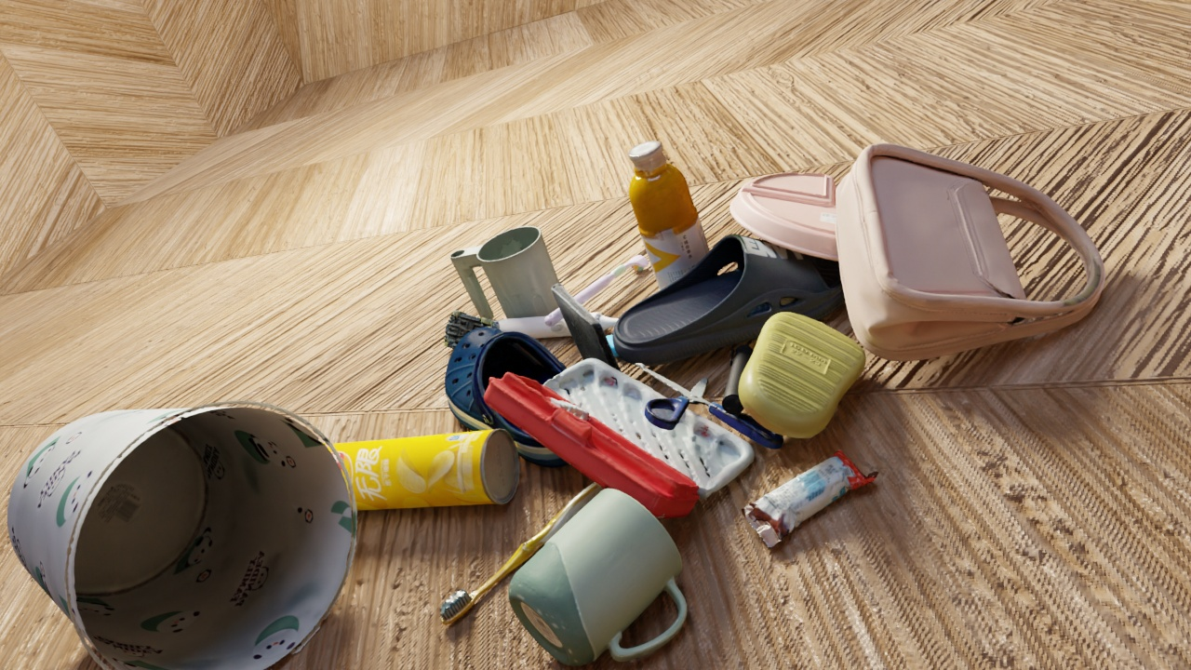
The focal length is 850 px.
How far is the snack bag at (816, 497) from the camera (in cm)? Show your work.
Edges: (765, 545), (876, 472)
Real size parallel to the image plane: about 10.2 cm
Apparent size = sqrt((876 - 765)^2 + (545 - 472)^2) = 133 px
Depth = focal length * real size / apparent size = 850 * 10.2 / 133 = 65.2 cm
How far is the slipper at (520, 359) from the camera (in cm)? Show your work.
Edges: (525, 334), (525, 459)
Real size parallel to the image plane: about 12.9 cm
Apparent size = 459 - 334 = 125 px
Depth = focal length * real size / apparent size = 850 * 12.9 / 125 = 87.7 cm
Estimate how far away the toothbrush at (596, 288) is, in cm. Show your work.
Edges: (544, 322), (648, 258)
Real size parallel to the image plane: about 14.7 cm
Apparent size = sqrt((648 - 544)^2 + (322 - 258)^2) = 122 px
Depth = focal length * real size / apparent size = 850 * 14.7 / 122 = 102.4 cm
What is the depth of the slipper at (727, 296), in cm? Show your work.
Edges: (611, 333), (835, 262)
Real size parallel to the image plane: about 23.9 cm
Apparent size = sqrt((835 - 611)^2 + (333 - 262)^2) = 235 px
Depth = focal length * real size / apparent size = 850 * 23.9 / 235 = 86.4 cm
